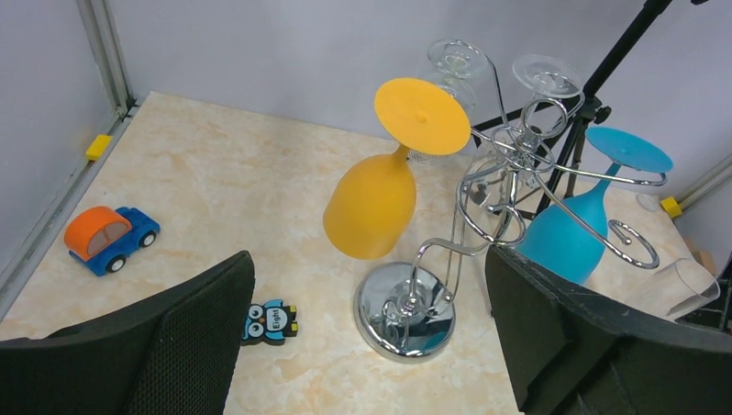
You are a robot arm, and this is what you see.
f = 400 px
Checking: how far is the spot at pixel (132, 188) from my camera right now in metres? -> 0.593 m
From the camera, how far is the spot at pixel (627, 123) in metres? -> 0.752 m
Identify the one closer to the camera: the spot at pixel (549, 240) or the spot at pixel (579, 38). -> the spot at pixel (549, 240)
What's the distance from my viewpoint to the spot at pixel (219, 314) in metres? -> 0.113 m
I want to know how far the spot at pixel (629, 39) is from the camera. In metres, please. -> 0.456 m
